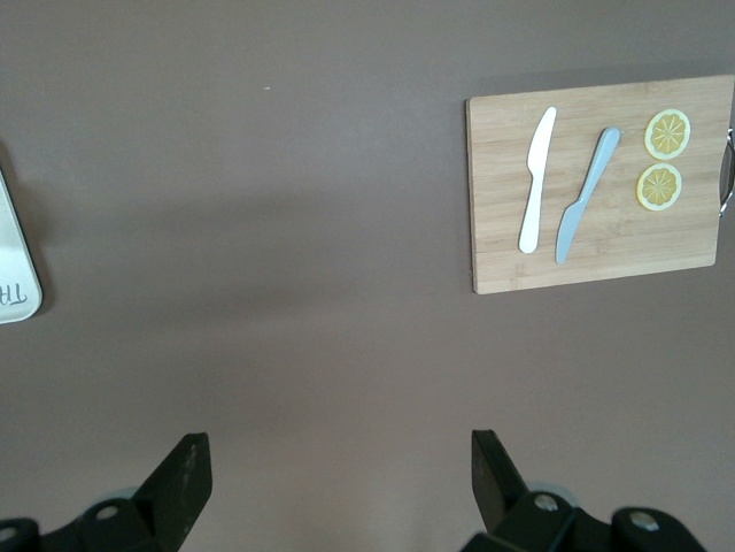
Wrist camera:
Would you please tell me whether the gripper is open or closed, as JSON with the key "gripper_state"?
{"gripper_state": "open"}
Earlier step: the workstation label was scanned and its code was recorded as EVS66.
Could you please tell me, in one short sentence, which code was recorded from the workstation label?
The code recorded from the workstation label was EVS66.
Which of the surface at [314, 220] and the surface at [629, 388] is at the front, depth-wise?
The surface at [314, 220]
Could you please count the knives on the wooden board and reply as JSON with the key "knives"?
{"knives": 2}
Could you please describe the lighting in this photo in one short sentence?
The lighting is rather dim, with soft shadows and a faint sheen on the grey surface.
